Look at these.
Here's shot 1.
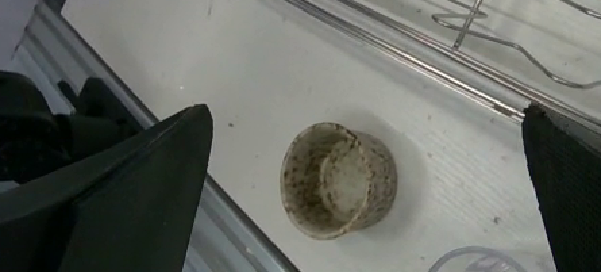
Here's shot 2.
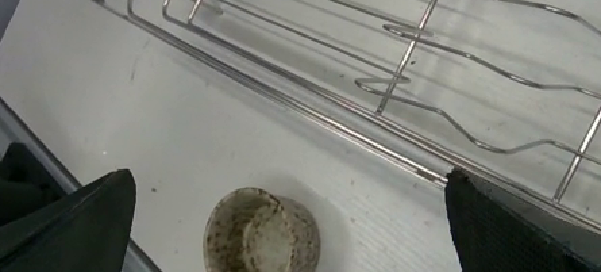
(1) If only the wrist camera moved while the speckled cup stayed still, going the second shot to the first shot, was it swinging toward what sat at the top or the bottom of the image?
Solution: the bottom
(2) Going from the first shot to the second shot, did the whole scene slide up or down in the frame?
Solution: down
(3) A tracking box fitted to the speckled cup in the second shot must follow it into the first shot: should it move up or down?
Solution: up
